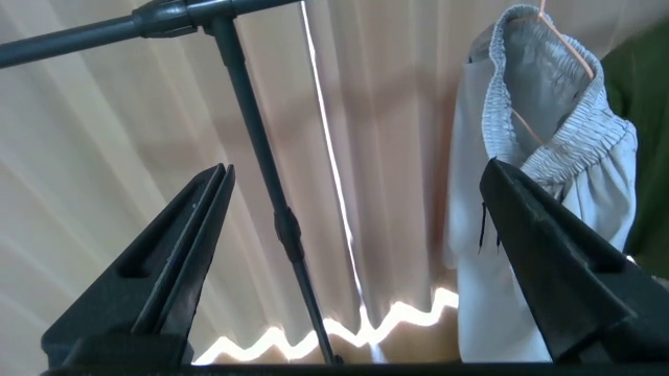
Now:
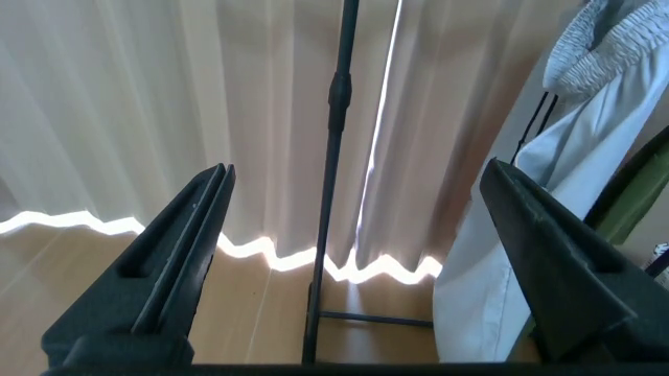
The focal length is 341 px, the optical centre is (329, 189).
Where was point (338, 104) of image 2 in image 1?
[289, 239]
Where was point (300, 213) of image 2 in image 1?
[297, 298]
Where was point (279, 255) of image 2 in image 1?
[291, 343]
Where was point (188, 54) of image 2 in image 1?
[125, 199]
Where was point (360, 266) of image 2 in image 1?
[375, 325]
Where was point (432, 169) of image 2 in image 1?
[410, 217]
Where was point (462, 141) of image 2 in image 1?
[429, 183]
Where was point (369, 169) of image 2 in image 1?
[349, 240]
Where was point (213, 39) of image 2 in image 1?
[145, 178]
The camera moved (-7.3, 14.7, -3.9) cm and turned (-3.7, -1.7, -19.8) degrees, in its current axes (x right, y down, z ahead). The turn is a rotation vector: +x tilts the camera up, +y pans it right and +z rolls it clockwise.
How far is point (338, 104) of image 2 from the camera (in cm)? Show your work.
In image 1: (289, 239)
Lens distortion: small
With the camera's turn undone = (289, 239) rotated by (3.7, 1.7, 19.8) degrees = (289, 202)
Disparity in y = 202 - 104 = 98 px
Pixels from centre = 202 - 189 = 13 px
Depth = (focal length * move down - pixels from centre * move ahead) / disparity = (341 * 14.7 - 13 * (-3.9)) / 98 = (5012.7 - (-50.7)) / 98 = 5063.4 / 98 = 51.7 cm
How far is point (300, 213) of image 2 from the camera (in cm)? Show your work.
In image 1: (297, 298)
Lens distortion: small
With the camera's turn undone = (297, 298) rotated by (3.7, 1.7, 19.8) degrees = (277, 259)
Disparity in y = 259 - 213 = 46 px
Pixels from centre = 259 - 189 = 70 px
Depth = (focal length * move down - pixels from centre * move ahead) / disparity = (341 * 14.7 - 70 * (-3.9)) / 46 = (5012.7 - (-273)) / 46 = 5285.7 / 46 = 114.9 cm
